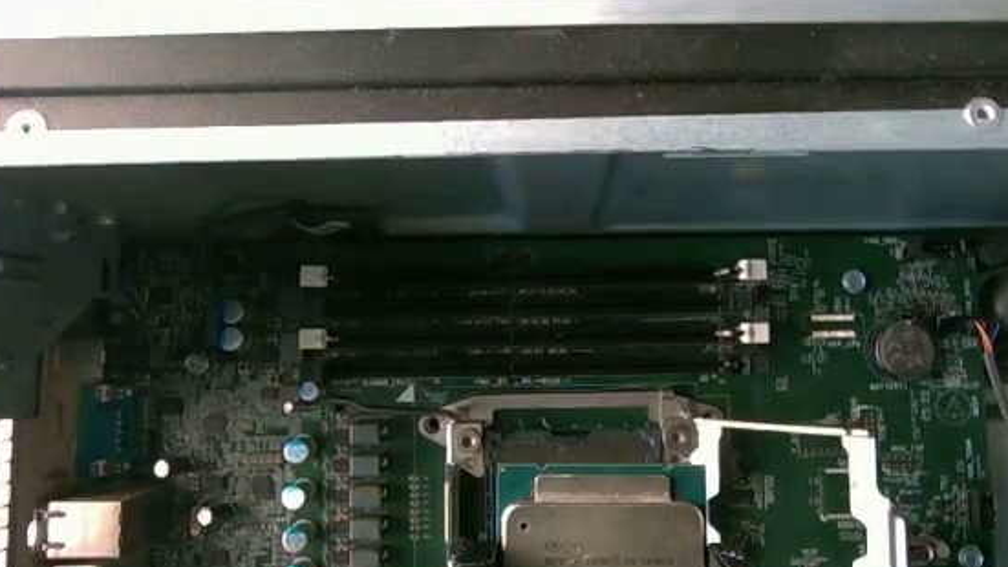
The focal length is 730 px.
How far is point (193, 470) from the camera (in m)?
0.245
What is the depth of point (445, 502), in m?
0.237
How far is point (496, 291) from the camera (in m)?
0.249
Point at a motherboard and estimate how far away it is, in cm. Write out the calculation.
Position in the image: (346, 414)
Edges: (77, 471), (986, 474)
Apparent size = √((986 − 77)² + (474 − 471)²) = 909 px
Actual size ≈ 30.4 cm
Distance from the camera = focal length × actual size / apparent size = 730 × 30.4 / 909 = 24.4 cm
